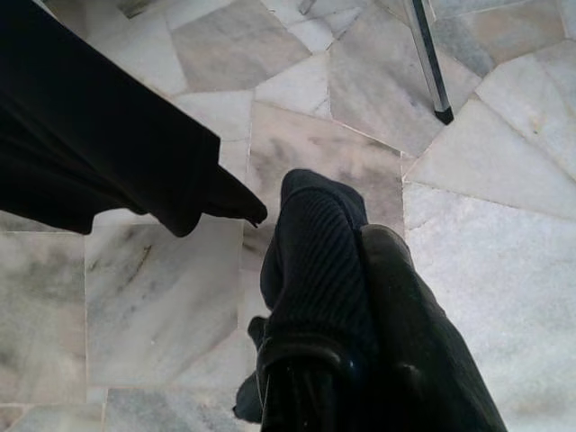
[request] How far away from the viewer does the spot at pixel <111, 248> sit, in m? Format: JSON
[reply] {"estimate_m": 0.773}
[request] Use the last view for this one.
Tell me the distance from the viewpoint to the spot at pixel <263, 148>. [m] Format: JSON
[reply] {"estimate_m": 0.791}
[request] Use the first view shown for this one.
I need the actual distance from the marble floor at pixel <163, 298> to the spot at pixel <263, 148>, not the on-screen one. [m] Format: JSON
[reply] {"estimate_m": 0.376}
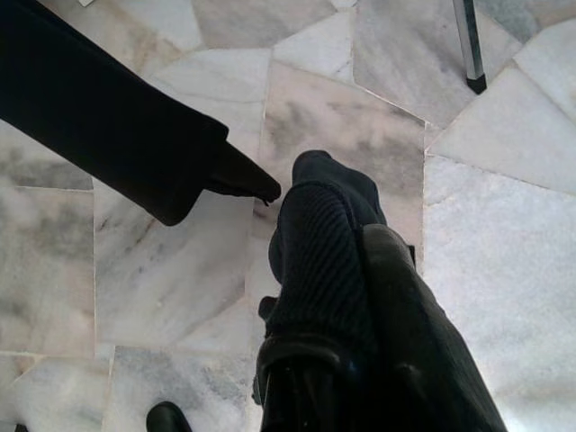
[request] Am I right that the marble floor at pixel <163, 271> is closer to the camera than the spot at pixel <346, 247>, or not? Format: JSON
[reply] {"estimate": false}
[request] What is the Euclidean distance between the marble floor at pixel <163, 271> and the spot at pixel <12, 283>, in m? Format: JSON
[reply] {"estimate_m": 0.344}
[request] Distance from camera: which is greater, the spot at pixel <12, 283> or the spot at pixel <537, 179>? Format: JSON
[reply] {"estimate": "spot at pixel <12, 283>"}
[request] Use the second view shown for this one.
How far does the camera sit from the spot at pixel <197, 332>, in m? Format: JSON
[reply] {"estimate_m": 0.677}
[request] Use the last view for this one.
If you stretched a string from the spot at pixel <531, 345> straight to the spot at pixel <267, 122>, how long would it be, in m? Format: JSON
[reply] {"estimate_m": 0.619}
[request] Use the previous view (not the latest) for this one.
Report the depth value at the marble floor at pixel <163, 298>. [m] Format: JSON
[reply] {"estimate_m": 0.726}
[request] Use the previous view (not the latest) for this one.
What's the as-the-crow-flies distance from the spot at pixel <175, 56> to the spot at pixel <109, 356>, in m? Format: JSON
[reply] {"estimate_m": 0.703}
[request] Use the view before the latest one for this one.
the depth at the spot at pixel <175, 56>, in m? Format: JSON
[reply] {"estimate_m": 0.896}
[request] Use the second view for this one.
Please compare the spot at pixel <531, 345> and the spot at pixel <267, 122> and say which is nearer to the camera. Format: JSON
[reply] {"estimate": "spot at pixel <531, 345>"}
